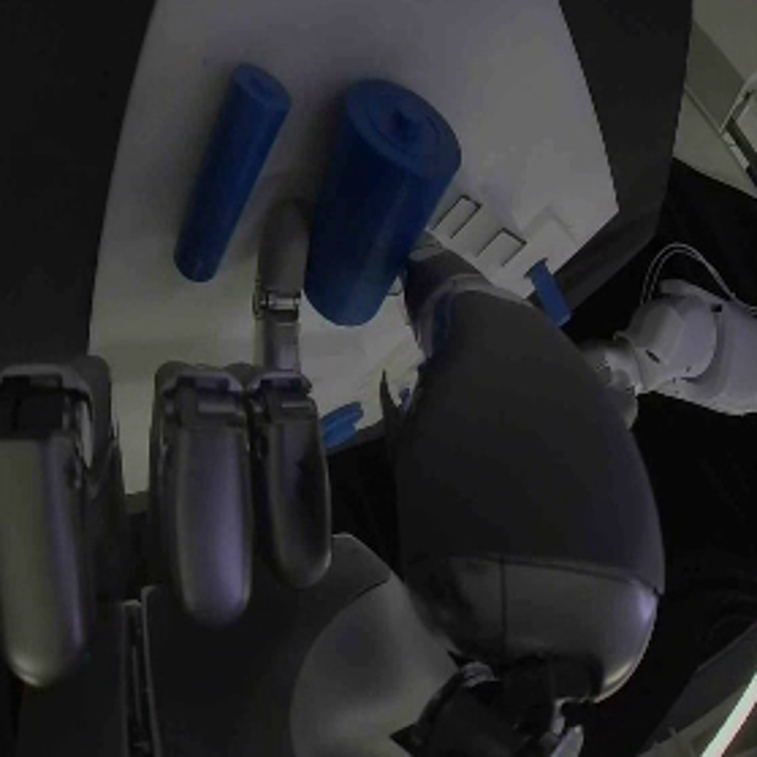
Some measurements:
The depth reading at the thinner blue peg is 0.075 metres.
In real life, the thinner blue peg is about 0.047 metres long.
